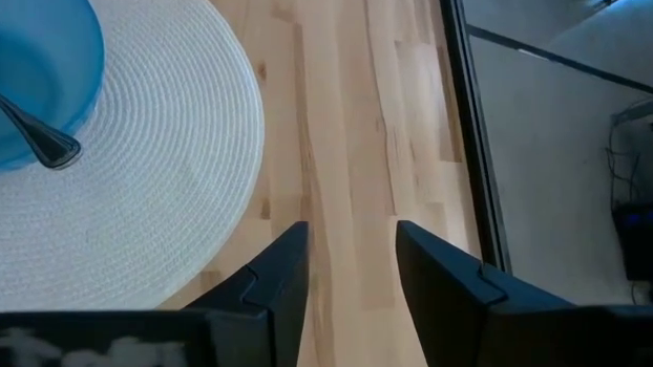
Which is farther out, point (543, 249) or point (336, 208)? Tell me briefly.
Point (543, 249), by depth.
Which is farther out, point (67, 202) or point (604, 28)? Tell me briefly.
Point (604, 28), by depth.
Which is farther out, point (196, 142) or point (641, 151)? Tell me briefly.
Point (641, 151), by depth.
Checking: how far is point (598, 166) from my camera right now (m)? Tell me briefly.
The camera is 2.22 m from point (598, 166).
